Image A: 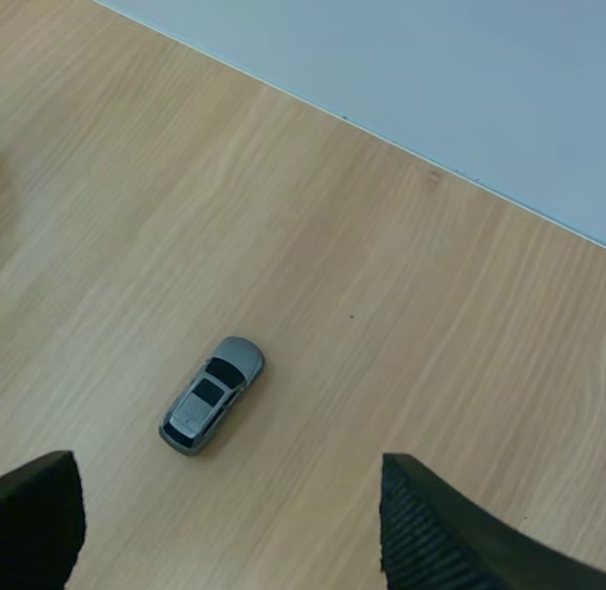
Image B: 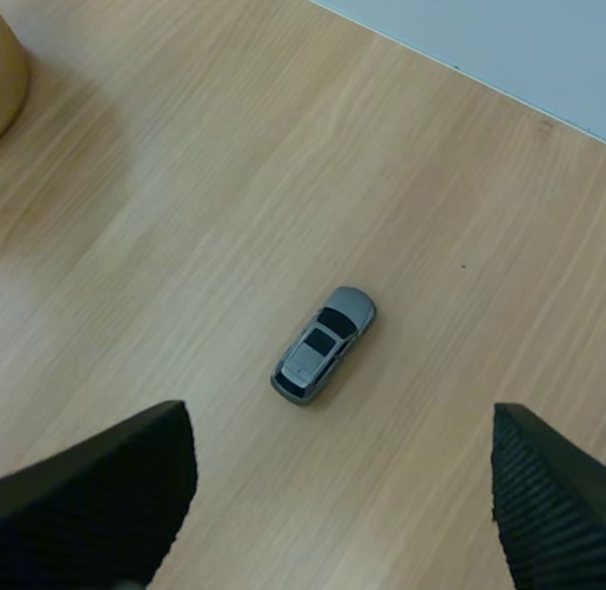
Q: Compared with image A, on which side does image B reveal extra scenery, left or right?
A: left
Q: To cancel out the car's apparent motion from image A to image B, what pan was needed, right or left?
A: right
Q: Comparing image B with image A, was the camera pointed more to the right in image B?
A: no
